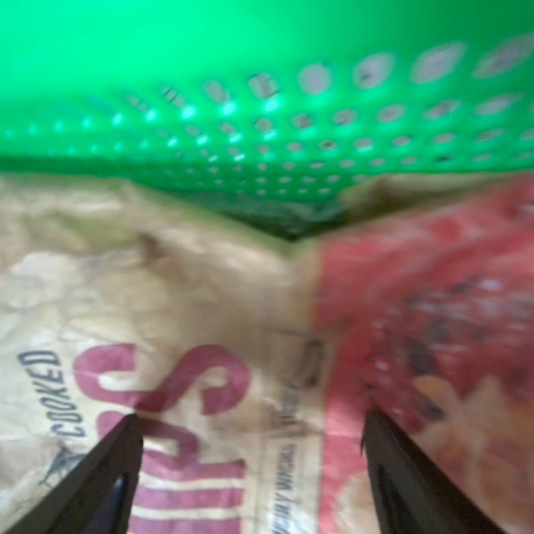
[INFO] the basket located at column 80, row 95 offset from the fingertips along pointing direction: 0.2 inches
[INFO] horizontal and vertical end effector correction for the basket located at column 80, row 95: left by 1.4 inches and up by 3.5 inches
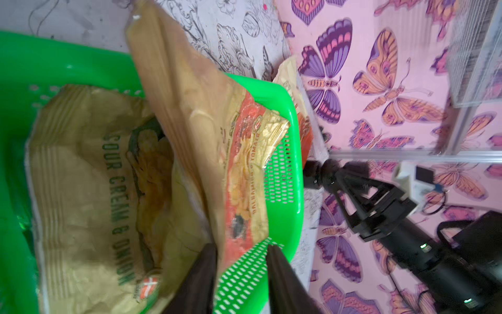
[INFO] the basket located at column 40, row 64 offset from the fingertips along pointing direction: 1.2 inches
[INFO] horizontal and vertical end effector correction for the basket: left by 3.8 inches and up by 3.4 inches
